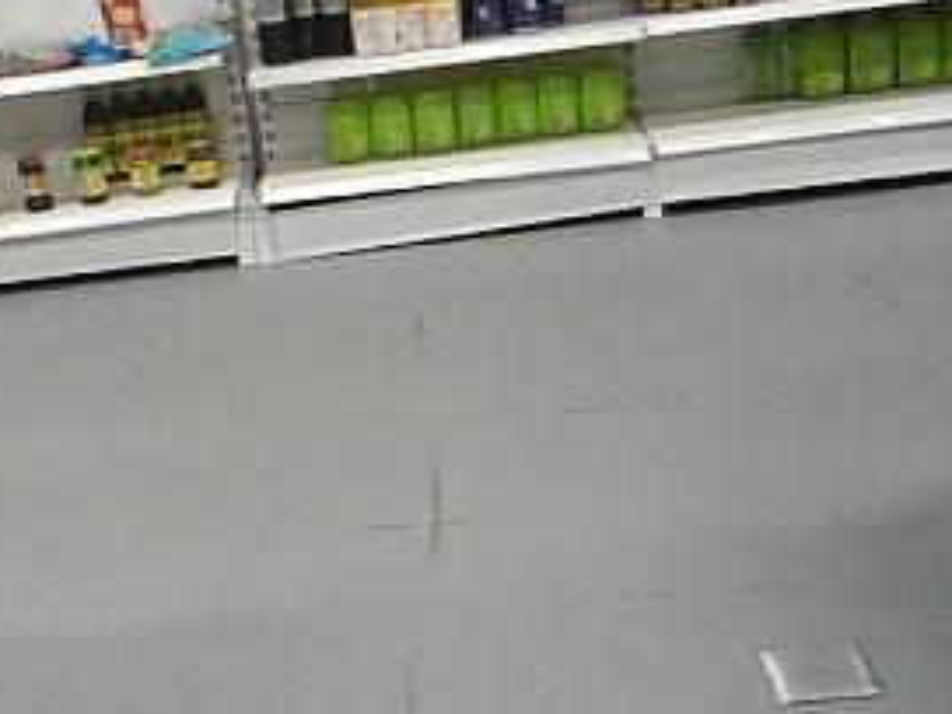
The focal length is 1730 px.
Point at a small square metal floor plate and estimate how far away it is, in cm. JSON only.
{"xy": [827, 670], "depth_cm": 200.0}
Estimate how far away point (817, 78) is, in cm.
401.5
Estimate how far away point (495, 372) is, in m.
3.10
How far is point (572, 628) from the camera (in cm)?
217.2
